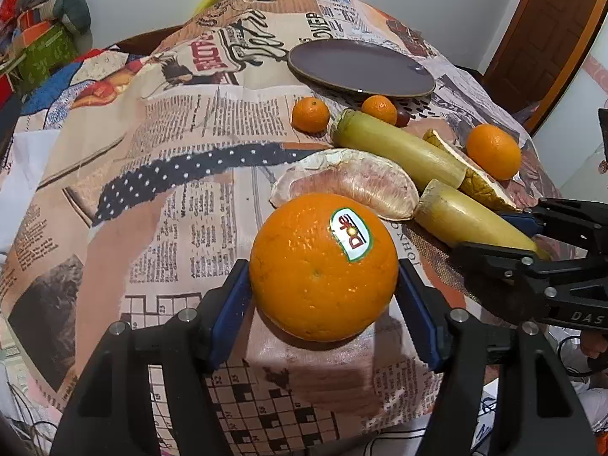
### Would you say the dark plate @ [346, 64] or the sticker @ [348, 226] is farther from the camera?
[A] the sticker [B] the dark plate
[B] the dark plate

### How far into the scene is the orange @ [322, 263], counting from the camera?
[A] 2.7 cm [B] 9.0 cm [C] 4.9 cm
[B] 9.0 cm

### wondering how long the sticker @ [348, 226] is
2.0 cm

